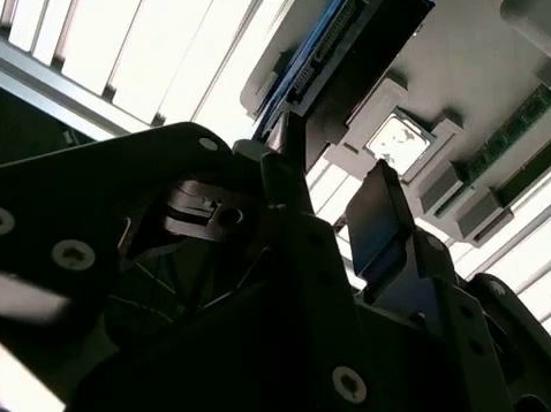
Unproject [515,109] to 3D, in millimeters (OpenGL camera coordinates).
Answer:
(155, 62, -285)

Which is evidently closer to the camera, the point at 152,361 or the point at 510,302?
the point at 152,361

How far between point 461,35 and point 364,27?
163 mm

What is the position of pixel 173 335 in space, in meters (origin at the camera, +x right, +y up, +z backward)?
(-0.015, -0.020, -0.070)

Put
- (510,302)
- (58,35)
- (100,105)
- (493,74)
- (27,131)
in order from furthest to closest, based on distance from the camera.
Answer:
(27,131)
(100,105)
(58,35)
(493,74)
(510,302)

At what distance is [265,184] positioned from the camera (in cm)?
10.7

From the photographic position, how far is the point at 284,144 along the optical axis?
5.23 inches

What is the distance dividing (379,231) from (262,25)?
0.202 meters

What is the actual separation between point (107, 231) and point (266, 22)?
0.797 feet

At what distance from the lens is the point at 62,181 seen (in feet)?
0.267

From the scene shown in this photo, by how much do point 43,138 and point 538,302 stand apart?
129.0cm

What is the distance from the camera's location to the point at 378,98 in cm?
28.3

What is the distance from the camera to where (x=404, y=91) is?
0.910 feet

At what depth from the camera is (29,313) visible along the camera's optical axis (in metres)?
0.065

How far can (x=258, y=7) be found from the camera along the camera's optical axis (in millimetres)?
282

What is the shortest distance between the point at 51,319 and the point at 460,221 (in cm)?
31.3

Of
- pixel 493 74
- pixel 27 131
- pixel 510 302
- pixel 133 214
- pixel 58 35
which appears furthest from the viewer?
pixel 27 131

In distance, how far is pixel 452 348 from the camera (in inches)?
3.25

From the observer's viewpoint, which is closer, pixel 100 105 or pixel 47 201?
pixel 47 201

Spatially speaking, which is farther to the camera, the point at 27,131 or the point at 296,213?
the point at 27,131

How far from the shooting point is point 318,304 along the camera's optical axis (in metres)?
0.075

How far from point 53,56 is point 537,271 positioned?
400 mm

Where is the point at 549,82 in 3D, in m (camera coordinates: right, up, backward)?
(0.160, 0.072, -0.255)
